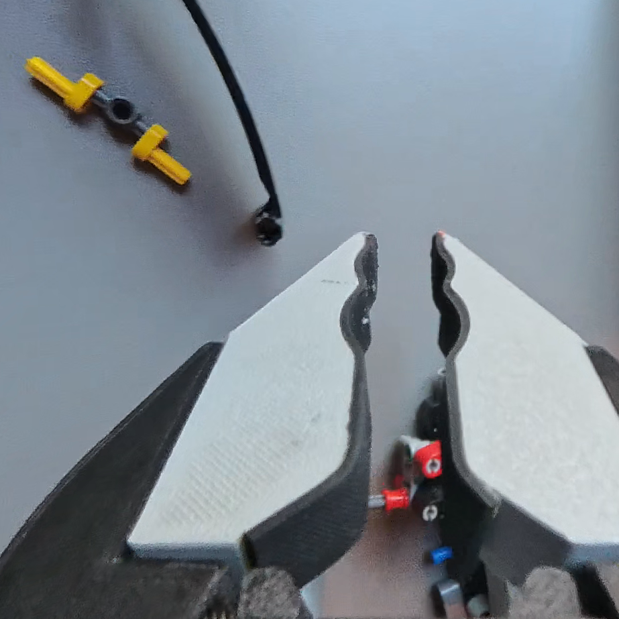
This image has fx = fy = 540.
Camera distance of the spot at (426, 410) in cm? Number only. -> 19.3
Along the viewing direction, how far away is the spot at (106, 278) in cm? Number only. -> 17.2
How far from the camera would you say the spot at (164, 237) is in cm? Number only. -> 17.4
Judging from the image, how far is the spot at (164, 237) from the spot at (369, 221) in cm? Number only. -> 6.6
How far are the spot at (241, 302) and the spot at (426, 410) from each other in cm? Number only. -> 7.6
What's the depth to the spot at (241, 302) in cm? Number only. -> 18.1
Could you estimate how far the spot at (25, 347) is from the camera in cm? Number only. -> 17.0
